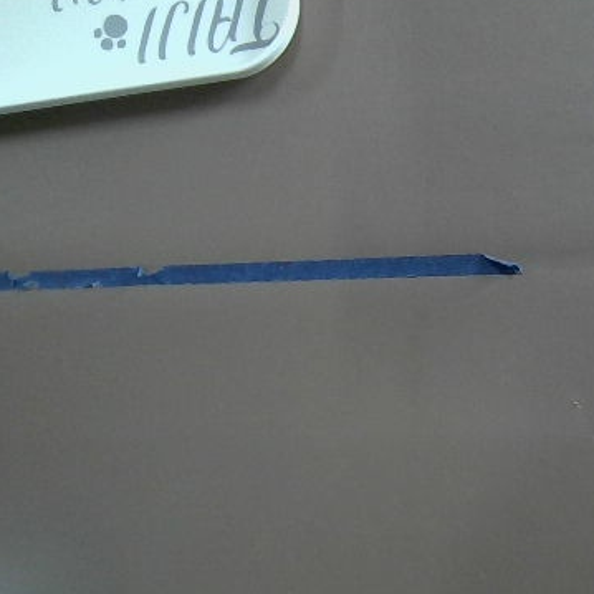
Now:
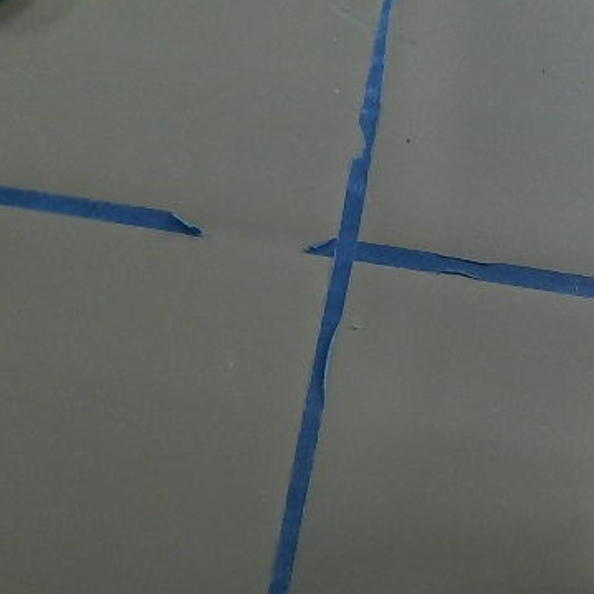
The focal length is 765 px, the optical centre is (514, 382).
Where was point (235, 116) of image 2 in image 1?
[532, 138]
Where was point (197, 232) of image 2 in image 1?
[515, 270]
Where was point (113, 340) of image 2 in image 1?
[446, 400]
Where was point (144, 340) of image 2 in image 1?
[479, 394]
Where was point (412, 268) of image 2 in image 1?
out of view
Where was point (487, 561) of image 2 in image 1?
out of view
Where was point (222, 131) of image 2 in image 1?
[520, 157]
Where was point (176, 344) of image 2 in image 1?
[514, 394]
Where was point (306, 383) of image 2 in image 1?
out of view
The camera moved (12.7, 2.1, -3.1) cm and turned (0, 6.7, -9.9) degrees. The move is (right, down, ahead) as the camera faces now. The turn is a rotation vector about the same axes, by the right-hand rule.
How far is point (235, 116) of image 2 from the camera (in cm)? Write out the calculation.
In image 1: (532, 138)
Lens distortion: small
Without the rotation = (532, 138) rotated by (0, -6.7, 9.9) degrees = (485, 137)
Disparity in x = 485 - 235 = 250 px
Pixels from centre = 485 - 514 = -29 px
Depth = (focal length * move right - pixels from centre * move ahead) / disparity = (765 * 12.7 - (-29) * (-3.1)) / 250 = (9715.5 - 89.9) / 250 = 9625.6 / 250 = 38.5 cm
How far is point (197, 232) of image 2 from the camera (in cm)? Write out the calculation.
In image 1: (515, 270)
Lens distortion: small
Without the rotation = (515, 270) rotated by (0, -6.7, 9.9) degrees = (445, 264)
Disparity in x = 445 - 197 = 248 px
Pixels from centre = 445 - 514 = -69 px
Depth = (focal length * move right - pixels from centre * move ahead) / disparity = (765 * 12.7 - (-69) * (-3.1)) / 248 = (9715.5 - 213.9) / 248 = 9501.6 / 248 = 38.3 cm
